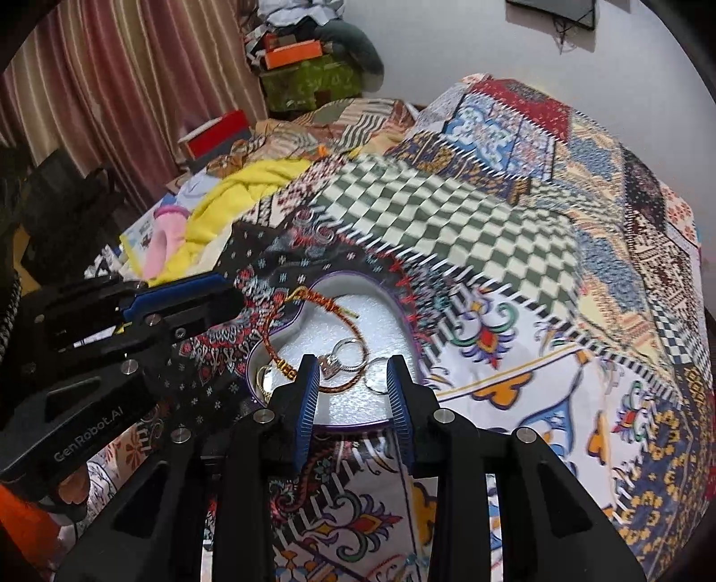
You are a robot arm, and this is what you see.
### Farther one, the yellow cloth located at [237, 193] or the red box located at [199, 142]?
red box

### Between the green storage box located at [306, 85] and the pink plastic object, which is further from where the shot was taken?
green storage box

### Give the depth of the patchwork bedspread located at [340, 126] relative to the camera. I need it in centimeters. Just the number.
80.8

